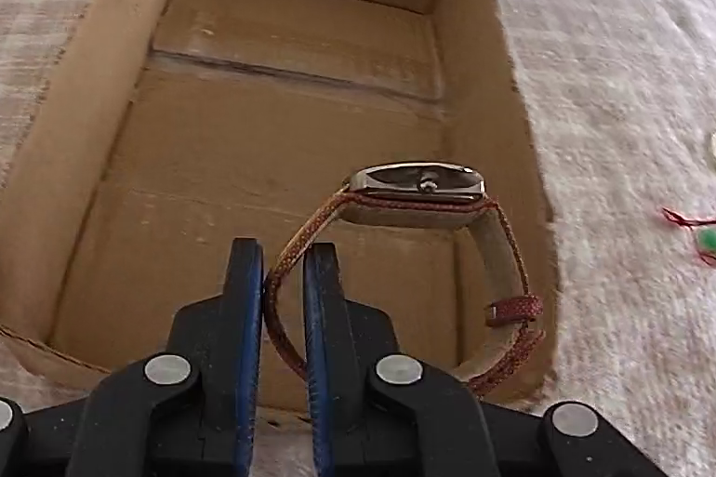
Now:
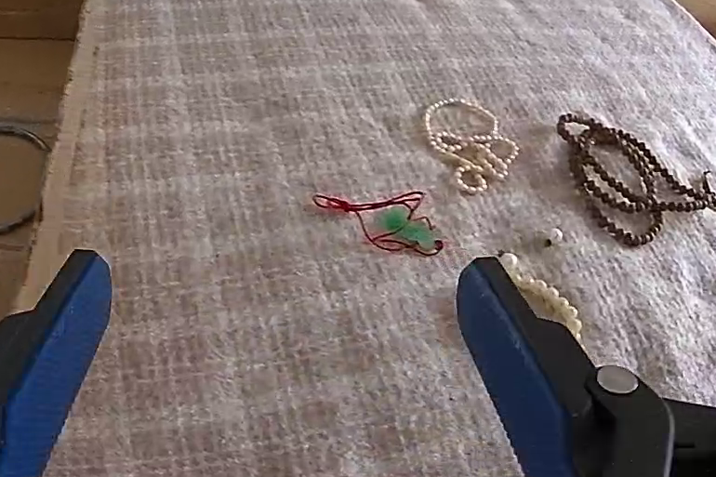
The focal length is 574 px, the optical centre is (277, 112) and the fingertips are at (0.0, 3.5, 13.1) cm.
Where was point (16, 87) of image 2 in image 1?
[364, 52]
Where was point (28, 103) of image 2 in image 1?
[389, 74]
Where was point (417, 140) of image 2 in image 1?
[709, 165]
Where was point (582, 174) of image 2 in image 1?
out of view
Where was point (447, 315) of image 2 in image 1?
out of view
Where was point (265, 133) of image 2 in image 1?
[605, 140]
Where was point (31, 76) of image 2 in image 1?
[380, 43]
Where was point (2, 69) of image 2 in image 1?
[339, 28]
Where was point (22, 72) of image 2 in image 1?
[364, 35]
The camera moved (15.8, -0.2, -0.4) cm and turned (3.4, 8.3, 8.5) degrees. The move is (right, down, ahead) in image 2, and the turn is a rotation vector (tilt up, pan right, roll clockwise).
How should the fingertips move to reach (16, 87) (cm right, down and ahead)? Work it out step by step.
In image 1: (364, 52)
Lens distortion: too large to triangulate
Depth by eye ~ 31.7 cm
Right of the camera ~ -15.6 cm
Down from the camera ~ -1.5 cm
Offset = (right, down, depth) - fingertips = (-15.6, -1.5, 31.7) - (0.0, 3.5, 13.1) = (-15.6, -5.0, 18.6) cm
Would the fingertips close on that exact spot? no
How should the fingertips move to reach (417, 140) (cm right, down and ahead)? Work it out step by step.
In image 1: (709, 165)
Lens distortion: too large to triangulate
Depth by eye ~ 33.6 cm
Right of the camera = (x - centre x) * depth / focal length = (417 - 277) * 33.6 / 574 = 8.2 cm
Down from the camera = (y - centre y) * depth / focal length = (140 - 112) * 33.6 / 574 = 1.6 cm
Offset = (right, down, depth) - fingertips = (8.2, 1.6, 33.6) - (0.0, 3.5, 13.1) = (8.2, -1.9, 20.5) cm
Would the fingertips close on that exact spot? no
